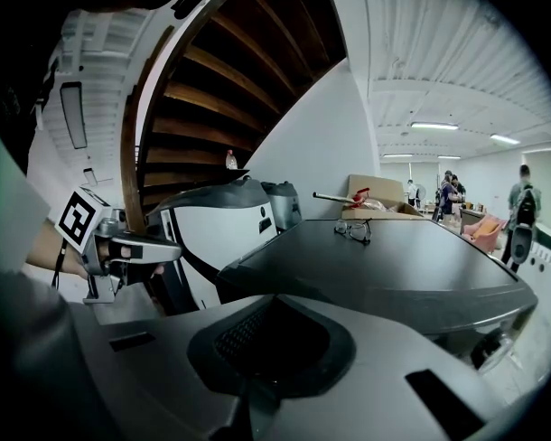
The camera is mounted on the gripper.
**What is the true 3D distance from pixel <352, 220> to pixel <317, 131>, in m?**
roughly 1.274 m

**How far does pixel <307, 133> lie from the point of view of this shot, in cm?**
I'd estimate 137.1 cm.

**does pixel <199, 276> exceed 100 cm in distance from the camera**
no

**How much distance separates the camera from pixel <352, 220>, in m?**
The camera is 0.524 m from pixel <352, 220>.

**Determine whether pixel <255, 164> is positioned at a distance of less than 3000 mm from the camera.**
yes

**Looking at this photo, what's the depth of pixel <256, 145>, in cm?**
It's 162.4 cm away.

